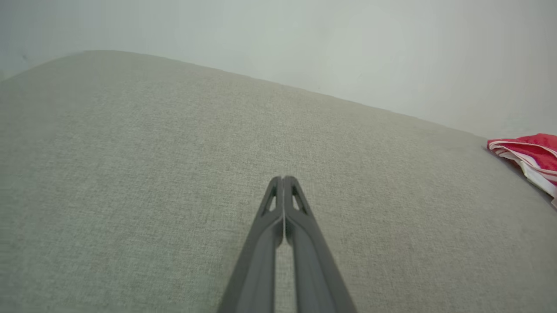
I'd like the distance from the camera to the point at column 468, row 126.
Looks like 761mm.
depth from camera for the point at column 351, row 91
Approximately 695mm.
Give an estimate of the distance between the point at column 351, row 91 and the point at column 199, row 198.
652mm
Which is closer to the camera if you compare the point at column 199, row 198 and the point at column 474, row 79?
The nearer one is the point at column 199, row 198.
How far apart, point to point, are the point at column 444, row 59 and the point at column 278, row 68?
Looks like 500mm.
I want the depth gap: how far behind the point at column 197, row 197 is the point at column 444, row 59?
The point at column 444, row 59 is farther by 453mm.
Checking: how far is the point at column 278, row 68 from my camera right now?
About 646mm from the camera.
